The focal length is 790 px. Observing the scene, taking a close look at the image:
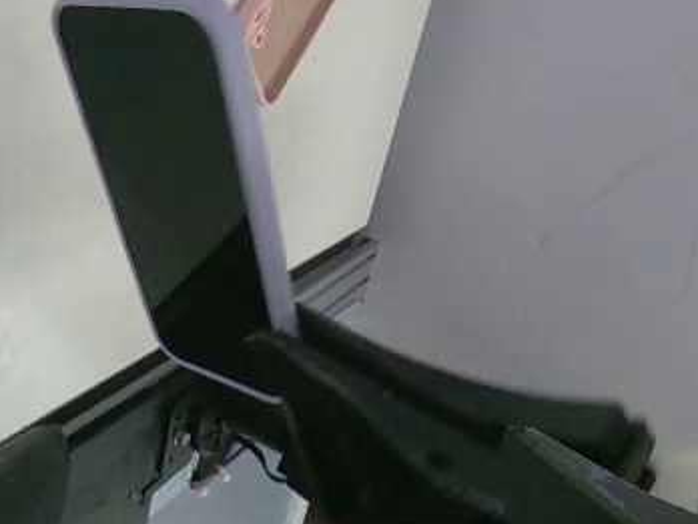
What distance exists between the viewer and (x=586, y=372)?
0.84m

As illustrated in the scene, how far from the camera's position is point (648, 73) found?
743mm

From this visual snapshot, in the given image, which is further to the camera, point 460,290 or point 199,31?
point 460,290

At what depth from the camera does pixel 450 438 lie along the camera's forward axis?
25.6 centimetres

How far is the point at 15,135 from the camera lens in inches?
12.90

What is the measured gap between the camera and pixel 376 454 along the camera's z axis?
0.840ft

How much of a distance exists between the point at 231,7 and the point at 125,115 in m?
0.22

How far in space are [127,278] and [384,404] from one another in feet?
0.78

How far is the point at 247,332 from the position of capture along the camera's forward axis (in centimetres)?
27.6

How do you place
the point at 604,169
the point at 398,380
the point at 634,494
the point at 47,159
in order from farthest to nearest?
1. the point at 604,169
2. the point at 47,159
3. the point at 398,380
4. the point at 634,494

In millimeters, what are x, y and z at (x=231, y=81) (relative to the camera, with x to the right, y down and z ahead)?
(-33, -50, 223)

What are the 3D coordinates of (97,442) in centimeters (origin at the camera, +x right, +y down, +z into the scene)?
(-16.0, 11.4, 48.0)

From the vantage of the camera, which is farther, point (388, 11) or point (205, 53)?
point (388, 11)

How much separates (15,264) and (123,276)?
0.308 feet

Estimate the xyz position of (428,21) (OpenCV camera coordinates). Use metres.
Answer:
(0.075, -0.232, 0.802)

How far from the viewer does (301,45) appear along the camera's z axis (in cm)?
52.8

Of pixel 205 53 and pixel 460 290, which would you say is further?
pixel 460 290

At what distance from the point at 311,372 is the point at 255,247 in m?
0.05

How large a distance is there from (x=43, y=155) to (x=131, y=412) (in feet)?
0.71

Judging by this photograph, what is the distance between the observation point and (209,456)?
0.64 m

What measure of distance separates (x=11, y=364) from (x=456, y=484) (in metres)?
0.24

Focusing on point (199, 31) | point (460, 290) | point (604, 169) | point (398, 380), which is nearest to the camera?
point (199, 31)

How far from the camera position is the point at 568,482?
0.11m
